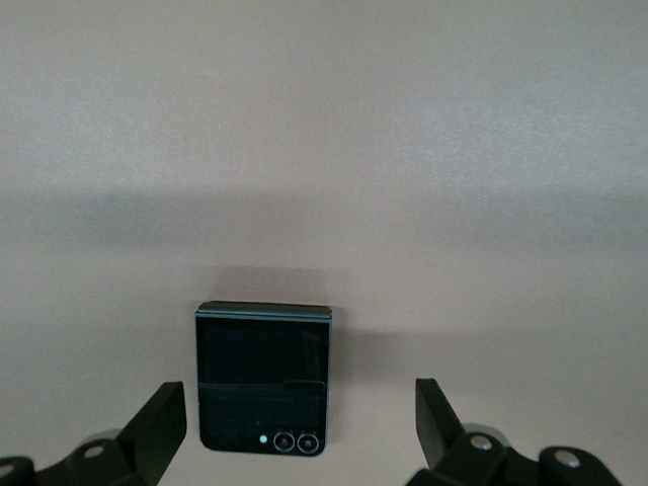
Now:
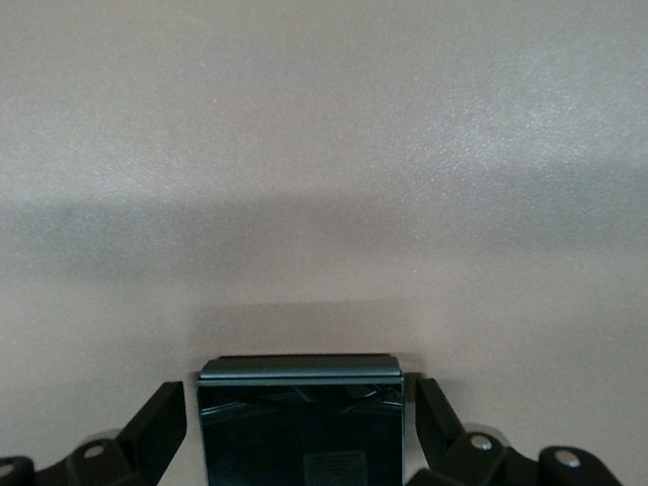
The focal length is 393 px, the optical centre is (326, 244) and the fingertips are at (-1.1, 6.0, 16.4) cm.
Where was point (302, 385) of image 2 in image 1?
[264, 320]
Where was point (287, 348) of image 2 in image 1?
[257, 298]
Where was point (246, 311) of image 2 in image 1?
[231, 271]
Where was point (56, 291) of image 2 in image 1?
[98, 249]
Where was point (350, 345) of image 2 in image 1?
[301, 298]
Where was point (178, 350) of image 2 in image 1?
[181, 295]
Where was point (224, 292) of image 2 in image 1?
[217, 256]
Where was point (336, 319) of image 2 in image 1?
[292, 280]
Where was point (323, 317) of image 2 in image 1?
[283, 278]
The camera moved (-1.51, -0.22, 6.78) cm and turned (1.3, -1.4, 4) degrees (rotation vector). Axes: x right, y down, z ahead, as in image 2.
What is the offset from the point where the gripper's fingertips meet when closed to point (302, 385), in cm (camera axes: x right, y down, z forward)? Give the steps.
Match in image 1: (264, 320)
Lens distortion: small
Without the rotation = (264, 320) rotated by (-1.3, 1.4, -4) degrees = (279, 333)
Disparity in y = 333 - 385 = -52 px
Pixels from centre = 333 - 244 = 89 px
Depth = (focal length * move down - pixels from centre * move ahead) / disparity = (393 * (-0.22) - 89 * 6.78) / (-52) = (-86.46 - 603.42) / (-52) = -689.88 / (-52) = 13.3 cm
Right of the camera = (x - centre x) * depth / focal length = (302 - 326) * 13.3 / 393 = -0.8 cm
Down from the camera = (y - centre y) * depth / focal length = (385 - 244) * 13.3 / 393 = 4.8 cm
From the fingertips = (right, down, depth) - fingertips = (-0.8, 4.8, 13.3) - (-1.1, 6.0, 16.4) = (0.3, -1.2, -3.1) cm
Between the fingers? maybe
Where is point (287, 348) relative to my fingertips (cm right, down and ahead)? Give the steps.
Match in image 1: (257, 298)
Lens distortion: small
Without the rotation = (257, 298) rotated by (-1.3, 1.4, -4) degrees = (271, 311)
Disparity in y = 311 - 348 = -37 px
Pixels from centre = 311 - 244 = 67 px
Depth = (focal length * move down - pixels from centre * move ahead) / disparity = (393 * (-0.22) - 67 * 6.78) / (-37) = (-86.46 - 454.26) / (-37) = -540.72 / (-37) = 14.6 cm
Right of the camera = (x - centre x) * depth / focal length = (287 - 326) * 14.6 / 393 = -1.4 cm
Down from the camera = (y - centre y) * depth / focal length = (348 - 244) * 14.6 / 393 = 3.9 cm
From the fingertips = (right, down, depth) - fingertips = (-1.4, 3.9, 14.6) - (-1.1, 6.0, 16.4) = (-0.3, -2.1, -1.8) cm
Between the fingers? no
